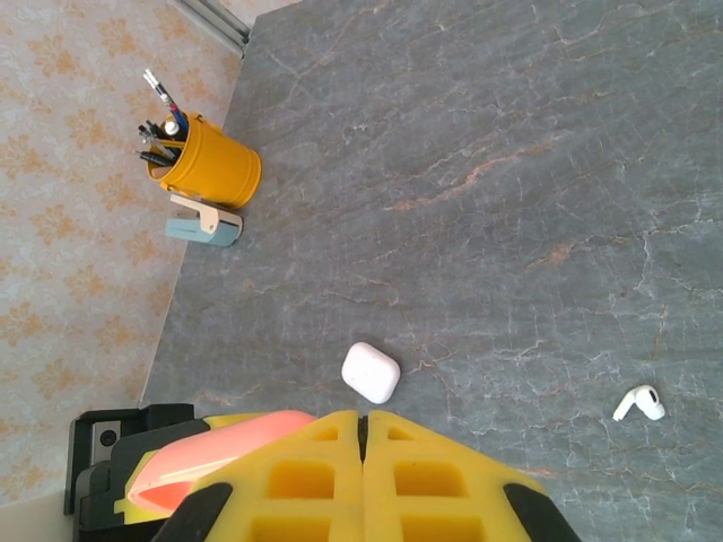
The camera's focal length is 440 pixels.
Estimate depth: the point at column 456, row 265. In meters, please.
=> roughly 0.409 m
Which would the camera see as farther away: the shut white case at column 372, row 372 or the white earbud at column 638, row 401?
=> the shut white case
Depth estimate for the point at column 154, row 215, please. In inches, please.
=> roughly 28.2 in
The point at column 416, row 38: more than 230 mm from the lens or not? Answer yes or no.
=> yes
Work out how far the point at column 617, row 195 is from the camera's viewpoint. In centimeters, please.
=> roughly 34.2 cm
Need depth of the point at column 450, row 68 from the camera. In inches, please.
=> roughly 18.3 in
